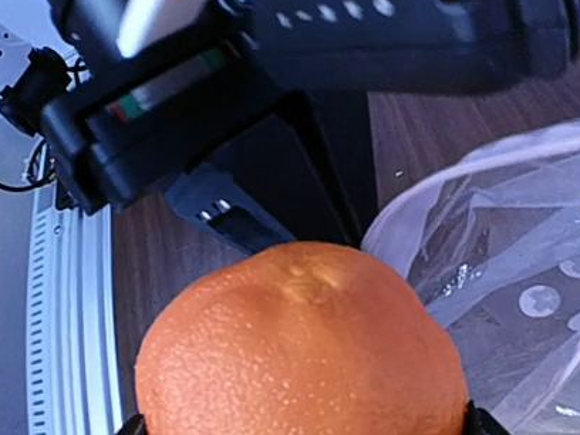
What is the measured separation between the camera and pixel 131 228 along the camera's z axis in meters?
0.469

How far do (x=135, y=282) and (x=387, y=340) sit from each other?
0.393 metres

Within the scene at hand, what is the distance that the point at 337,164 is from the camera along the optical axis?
0.124 metres

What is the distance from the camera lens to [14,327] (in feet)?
1.562

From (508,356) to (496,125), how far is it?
187 mm

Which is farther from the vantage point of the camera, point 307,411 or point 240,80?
point 240,80

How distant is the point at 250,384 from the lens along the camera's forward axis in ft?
0.252

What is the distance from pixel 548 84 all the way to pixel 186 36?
364 mm

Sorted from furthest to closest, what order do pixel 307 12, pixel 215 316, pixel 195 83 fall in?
pixel 195 83 → pixel 215 316 → pixel 307 12

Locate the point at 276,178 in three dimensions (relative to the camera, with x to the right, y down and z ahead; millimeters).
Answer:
(-3, -9, 116)

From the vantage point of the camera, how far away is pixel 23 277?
503mm

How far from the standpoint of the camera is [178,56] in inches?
4.14

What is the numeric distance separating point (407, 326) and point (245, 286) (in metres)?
0.032

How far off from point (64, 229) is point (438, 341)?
1.653 feet

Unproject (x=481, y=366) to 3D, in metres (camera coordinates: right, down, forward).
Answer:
(0.125, 0.100, 0.292)

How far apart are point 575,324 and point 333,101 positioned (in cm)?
25.8

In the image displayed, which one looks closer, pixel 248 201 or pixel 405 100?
pixel 248 201

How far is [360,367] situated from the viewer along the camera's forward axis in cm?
7.9

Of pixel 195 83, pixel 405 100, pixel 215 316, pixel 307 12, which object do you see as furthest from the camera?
pixel 405 100

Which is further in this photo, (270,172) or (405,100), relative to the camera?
(405,100)

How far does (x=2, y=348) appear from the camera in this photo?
0.471 metres

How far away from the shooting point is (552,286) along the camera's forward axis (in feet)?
0.961

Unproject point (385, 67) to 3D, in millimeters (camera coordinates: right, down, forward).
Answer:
(13, -20, 60)
